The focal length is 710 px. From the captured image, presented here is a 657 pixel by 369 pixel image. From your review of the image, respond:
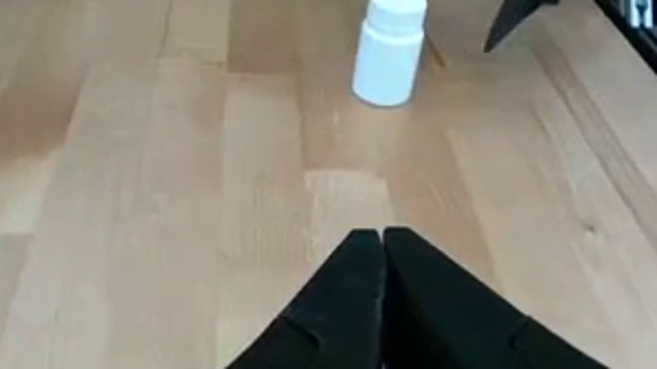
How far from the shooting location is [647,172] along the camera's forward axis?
447 mm

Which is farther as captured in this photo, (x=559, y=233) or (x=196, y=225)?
(x=559, y=233)

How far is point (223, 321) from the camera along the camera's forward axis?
0.322 metres

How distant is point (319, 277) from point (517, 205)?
339 millimetres

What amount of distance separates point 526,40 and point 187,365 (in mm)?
383

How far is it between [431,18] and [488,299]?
1.684 feet

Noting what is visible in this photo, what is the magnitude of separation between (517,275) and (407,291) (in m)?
0.296

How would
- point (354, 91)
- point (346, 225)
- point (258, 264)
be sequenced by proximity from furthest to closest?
point (354, 91)
point (346, 225)
point (258, 264)

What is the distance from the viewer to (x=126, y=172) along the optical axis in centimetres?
39.0

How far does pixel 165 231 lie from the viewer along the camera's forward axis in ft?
1.178

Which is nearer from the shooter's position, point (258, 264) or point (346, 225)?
point (258, 264)

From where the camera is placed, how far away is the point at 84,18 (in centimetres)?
50.9

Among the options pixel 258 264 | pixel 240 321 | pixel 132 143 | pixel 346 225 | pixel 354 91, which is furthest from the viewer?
pixel 354 91

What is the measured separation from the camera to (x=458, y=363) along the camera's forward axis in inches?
2.69

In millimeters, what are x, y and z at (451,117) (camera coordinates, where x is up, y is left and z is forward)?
(44, -80, 467)

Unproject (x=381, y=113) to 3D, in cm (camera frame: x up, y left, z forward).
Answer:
(4.7, -3.4, 46.1)

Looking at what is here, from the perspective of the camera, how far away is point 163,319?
31.9 cm

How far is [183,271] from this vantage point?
1.121 feet

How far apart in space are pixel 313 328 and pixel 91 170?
34.1 centimetres

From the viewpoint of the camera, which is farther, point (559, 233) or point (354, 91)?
point (354, 91)

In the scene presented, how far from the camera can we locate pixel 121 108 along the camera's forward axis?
433mm

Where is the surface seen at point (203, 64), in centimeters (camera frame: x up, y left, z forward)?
(8.2, 8.6, 48.1)

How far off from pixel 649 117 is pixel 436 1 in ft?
0.644
